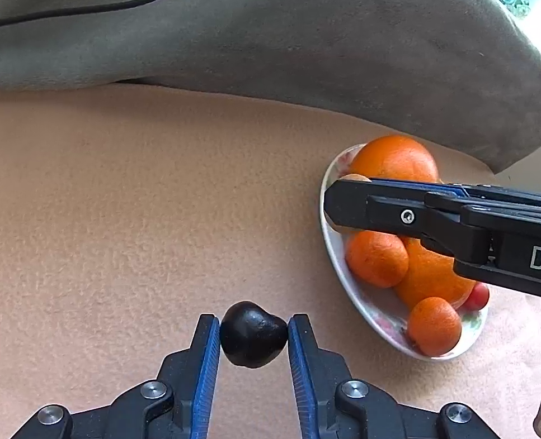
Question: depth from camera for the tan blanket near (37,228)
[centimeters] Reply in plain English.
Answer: The depth of the tan blanket near (37,228) is 16.0 centimeters.

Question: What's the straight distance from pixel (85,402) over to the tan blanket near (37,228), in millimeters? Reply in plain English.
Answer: Pixel (85,402) and the tan blanket near (37,228) sit about 98 millimeters from each other.

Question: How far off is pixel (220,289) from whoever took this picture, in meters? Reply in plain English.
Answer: Along the camera's viewing axis, pixel (220,289) is 0.192 meters out.

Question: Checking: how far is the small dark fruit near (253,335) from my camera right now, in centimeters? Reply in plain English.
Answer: From where the picture was taken, the small dark fruit near (253,335) is about 11.1 centimeters away.

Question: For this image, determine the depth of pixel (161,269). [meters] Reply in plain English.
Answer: Pixel (161,269) has a depth from the camera of 0.182 meters.

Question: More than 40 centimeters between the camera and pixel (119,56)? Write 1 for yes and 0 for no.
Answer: 0

